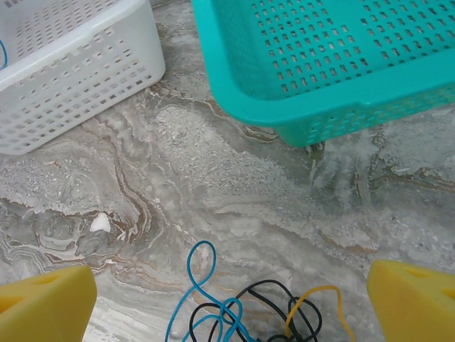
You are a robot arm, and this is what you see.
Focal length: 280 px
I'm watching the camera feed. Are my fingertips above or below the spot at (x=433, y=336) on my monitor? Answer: above
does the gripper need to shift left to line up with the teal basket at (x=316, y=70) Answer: nope
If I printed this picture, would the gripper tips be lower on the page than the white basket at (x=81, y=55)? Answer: yep
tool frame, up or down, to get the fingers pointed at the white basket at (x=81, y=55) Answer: up
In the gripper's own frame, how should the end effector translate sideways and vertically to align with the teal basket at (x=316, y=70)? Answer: 0.080 meters to the right and 0.047 meters up
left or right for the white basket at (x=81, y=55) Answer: left
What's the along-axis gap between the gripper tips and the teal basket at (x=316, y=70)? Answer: 0.196 meters
